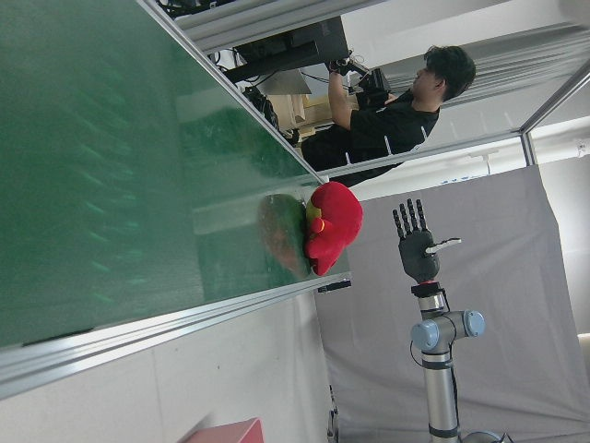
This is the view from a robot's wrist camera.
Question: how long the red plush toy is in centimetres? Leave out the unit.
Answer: 17.1

